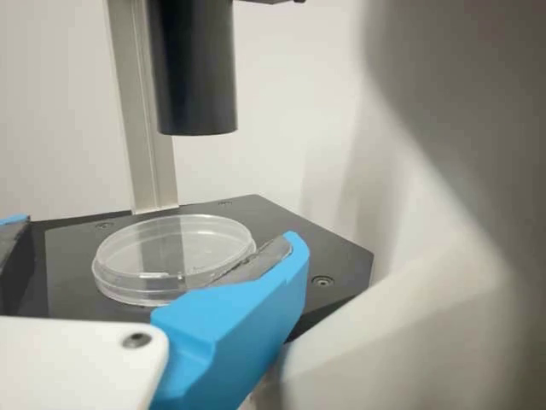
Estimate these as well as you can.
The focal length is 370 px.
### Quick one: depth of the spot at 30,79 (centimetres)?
69.5 centimetres

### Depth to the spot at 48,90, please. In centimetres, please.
71.0 centimetres

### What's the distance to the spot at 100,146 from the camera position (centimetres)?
77.4 centimetres

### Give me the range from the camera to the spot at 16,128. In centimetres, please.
71.4 centimetres

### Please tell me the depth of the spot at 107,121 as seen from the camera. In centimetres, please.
76.3 centimetres

